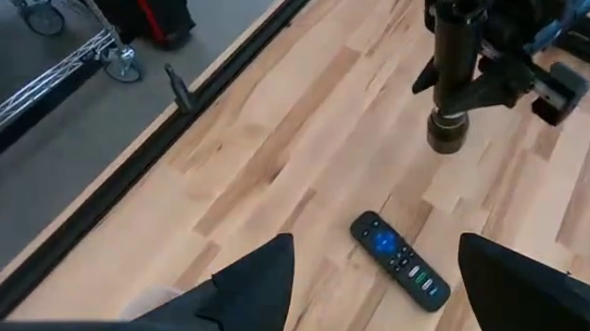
### Let's figure out how wide the remote is. (Unit: cm) No need to be exact. Number only.
4

### Along its longest axis, how long is the remote (cm)? No need to be exact. Number only.
14

